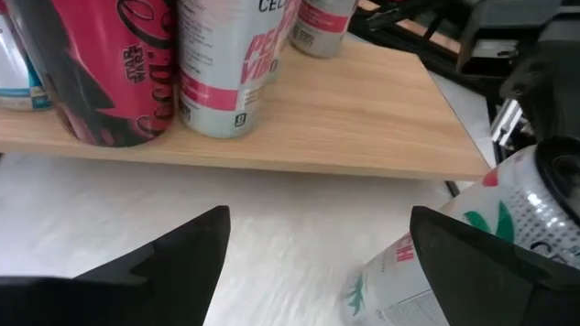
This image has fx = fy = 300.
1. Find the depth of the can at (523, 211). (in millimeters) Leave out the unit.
97
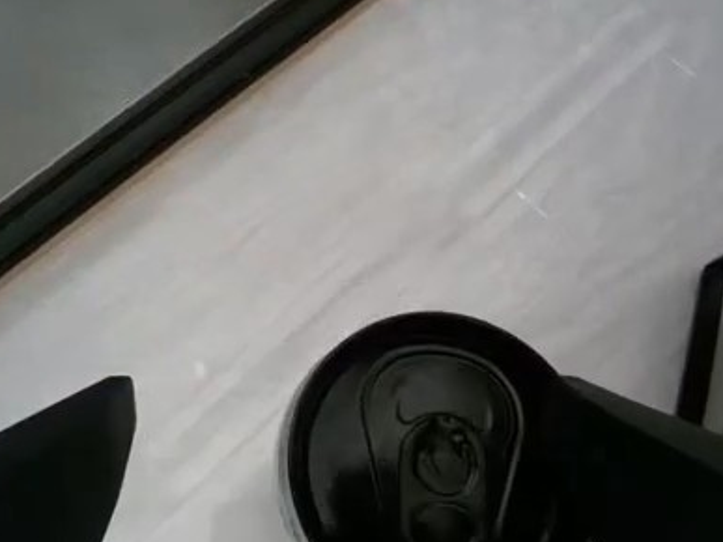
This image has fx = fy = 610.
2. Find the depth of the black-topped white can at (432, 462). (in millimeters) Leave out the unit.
103
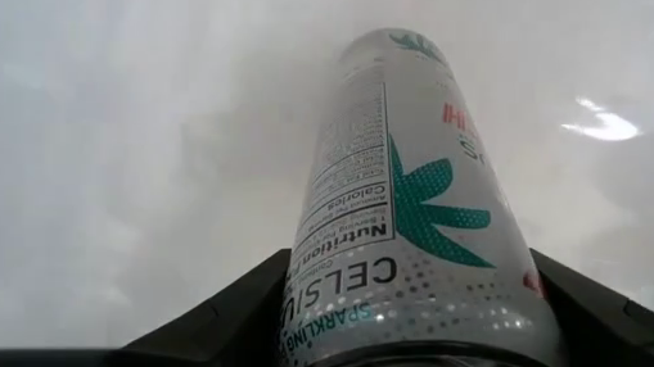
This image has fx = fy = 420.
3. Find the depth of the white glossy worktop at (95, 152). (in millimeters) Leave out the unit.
198
